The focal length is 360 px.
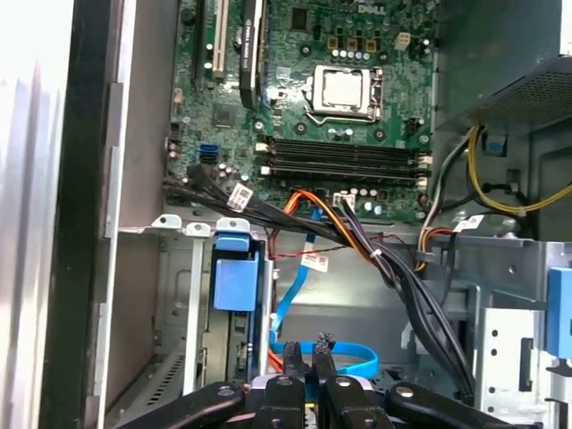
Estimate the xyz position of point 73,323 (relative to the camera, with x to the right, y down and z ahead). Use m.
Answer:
(-0.098, 0.048, 0.163)

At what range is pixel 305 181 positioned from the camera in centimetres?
32.3

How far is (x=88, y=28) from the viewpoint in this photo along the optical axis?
16.6 cm

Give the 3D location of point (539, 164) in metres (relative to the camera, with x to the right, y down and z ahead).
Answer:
(0.247, -0.054, 0.339)

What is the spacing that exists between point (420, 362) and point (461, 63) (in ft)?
0.900

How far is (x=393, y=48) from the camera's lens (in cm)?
33.5

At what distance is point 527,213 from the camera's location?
1.100ft

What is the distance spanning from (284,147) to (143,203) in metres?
0.129

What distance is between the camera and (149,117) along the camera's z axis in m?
0.275

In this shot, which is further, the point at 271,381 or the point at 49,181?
the point at 49,181

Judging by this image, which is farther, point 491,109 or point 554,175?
point 554,175

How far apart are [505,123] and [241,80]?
0.237 m

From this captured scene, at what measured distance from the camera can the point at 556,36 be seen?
200 millimetres

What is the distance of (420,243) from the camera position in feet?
1.044

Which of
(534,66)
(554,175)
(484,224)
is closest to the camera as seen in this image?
(534,66)

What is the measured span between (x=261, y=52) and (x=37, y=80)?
233mm

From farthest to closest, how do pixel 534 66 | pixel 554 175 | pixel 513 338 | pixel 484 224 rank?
1. pixel 554 175
2. pixel 484 224
3. pixel 534 66
4. pixel 513 338

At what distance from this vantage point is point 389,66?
0.335 m

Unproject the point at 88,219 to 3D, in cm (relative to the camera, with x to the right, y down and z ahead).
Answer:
(-9.2, 0.0, 16.4)

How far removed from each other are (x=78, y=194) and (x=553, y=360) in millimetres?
256

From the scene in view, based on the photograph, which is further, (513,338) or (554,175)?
(554,175)

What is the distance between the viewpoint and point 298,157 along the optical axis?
0.319 metres

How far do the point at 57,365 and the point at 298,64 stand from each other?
296 millimetres
